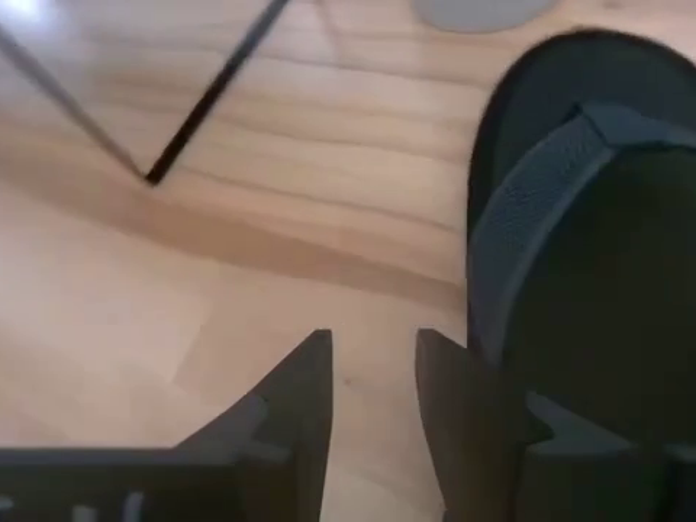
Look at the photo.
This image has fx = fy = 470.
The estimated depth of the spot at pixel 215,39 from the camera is 0.342 meters.
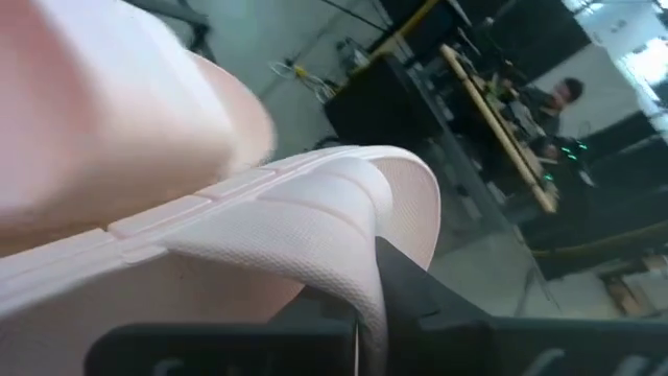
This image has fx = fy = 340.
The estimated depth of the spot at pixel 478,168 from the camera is 2.295 meters.
